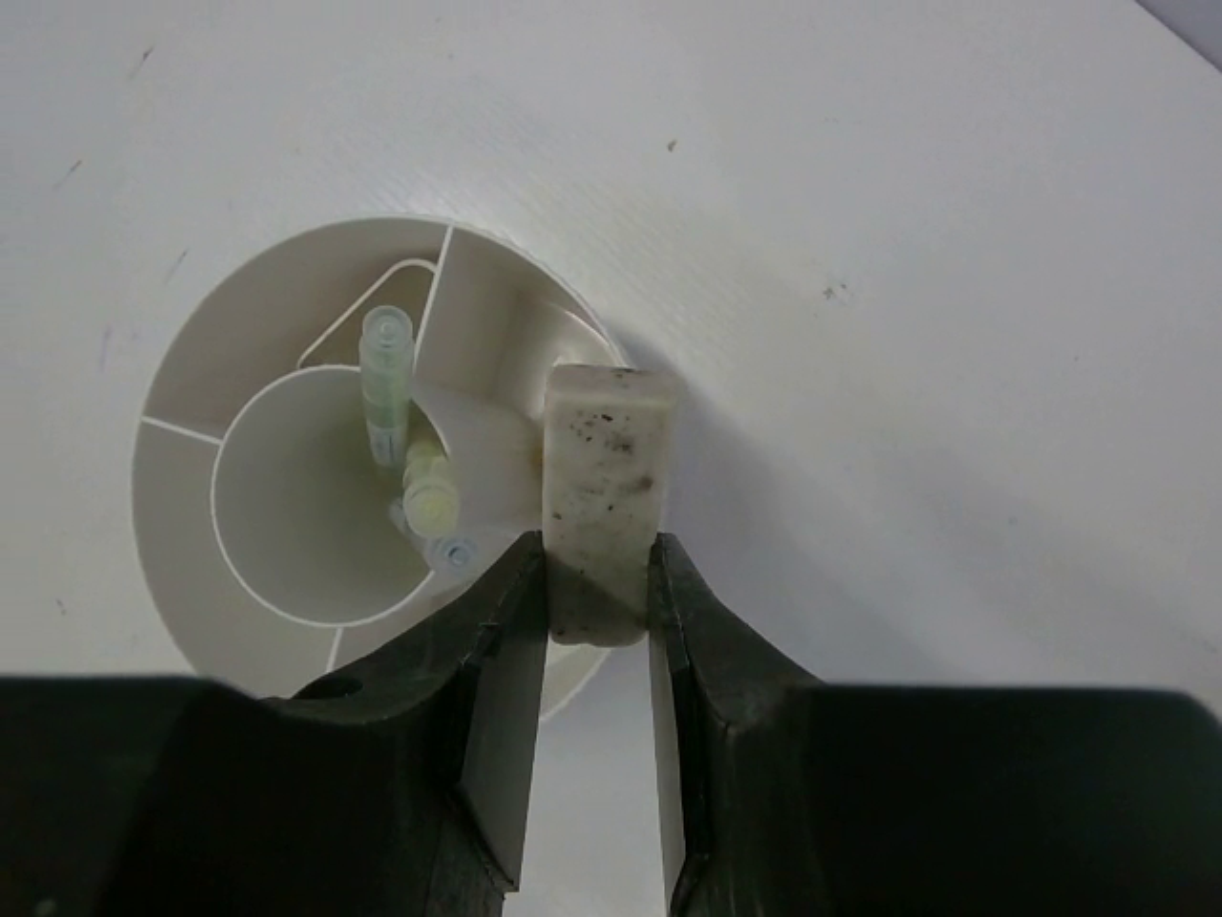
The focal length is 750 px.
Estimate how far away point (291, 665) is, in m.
0.232
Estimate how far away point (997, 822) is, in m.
0.030
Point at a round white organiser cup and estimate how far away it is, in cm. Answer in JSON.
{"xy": [281, 572], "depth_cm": 18.6}
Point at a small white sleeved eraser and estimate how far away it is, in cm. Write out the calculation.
Pixel: (608, 419)
Endpoints: (542, 502), (661, 509)
Size in the image = sqrt((661 - 542)**2 + (509 - 502)**2) = 119 px
True size ~ 2.0 cm
Distance from the camera = focal length * true size / size in the image = 750 * 2.0 / 119 = 12.6 cm
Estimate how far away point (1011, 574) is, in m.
0.268
